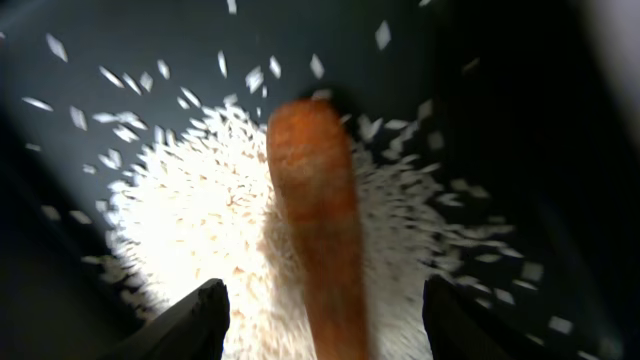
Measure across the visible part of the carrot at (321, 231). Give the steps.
Real span ≈ 2.3 cm
Endpoints: (292, 236), (360, 226)
Span in pixels = √((360 - 292)² + (236 - 226)²) = 69 px
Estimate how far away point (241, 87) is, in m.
0.118
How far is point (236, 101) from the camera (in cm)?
11.8
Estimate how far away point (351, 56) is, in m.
0.118
